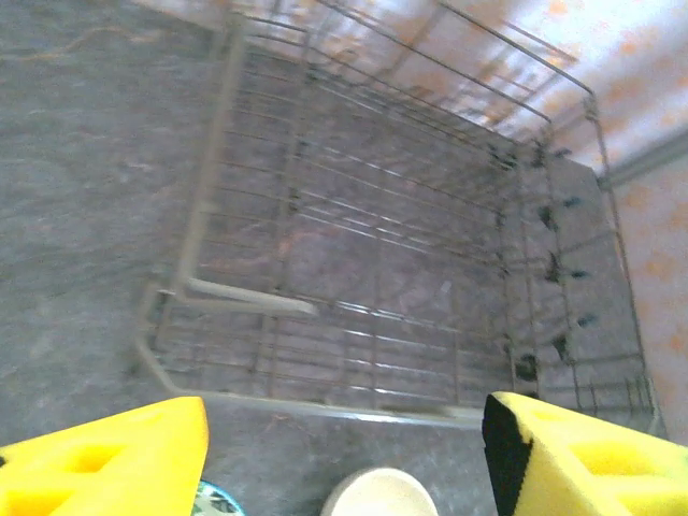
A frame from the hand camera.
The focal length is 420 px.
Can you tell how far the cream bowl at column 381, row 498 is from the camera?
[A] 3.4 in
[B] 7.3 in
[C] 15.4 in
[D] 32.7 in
C
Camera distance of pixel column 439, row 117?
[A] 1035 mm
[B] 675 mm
B
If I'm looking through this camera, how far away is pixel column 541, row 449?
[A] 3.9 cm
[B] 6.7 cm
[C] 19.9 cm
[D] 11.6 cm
B
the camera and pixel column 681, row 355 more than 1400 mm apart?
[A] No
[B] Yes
A
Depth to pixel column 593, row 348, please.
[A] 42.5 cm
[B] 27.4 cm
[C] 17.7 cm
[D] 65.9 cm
D
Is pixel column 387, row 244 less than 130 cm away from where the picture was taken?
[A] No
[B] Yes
B
